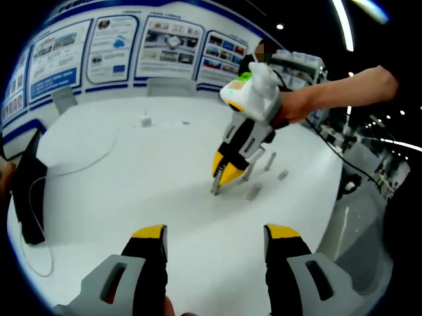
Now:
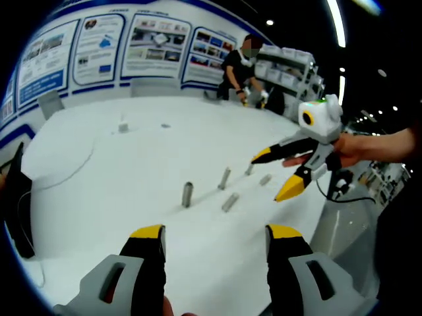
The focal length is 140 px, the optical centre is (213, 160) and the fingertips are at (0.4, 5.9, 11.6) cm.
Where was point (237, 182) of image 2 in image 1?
[256, 177]
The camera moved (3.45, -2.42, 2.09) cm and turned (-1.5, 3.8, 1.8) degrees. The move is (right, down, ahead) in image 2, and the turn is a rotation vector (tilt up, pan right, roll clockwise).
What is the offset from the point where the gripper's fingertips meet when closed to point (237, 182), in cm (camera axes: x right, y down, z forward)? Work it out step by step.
Match in image 1: (256, 177)
Lens distortion: too large to triangulate
Depth ≈ 34.4 cm
Right of the camera ≈ 6.1 cm
Down from the camera ≈ 5.4 cm
Offset = (right, down, depth) - fingertips = (6.1, 5.4, 34.4) - (0.4, 5.9, 11.6) = (5.7, -0.5, 22.8) cm
Between the fingers? no
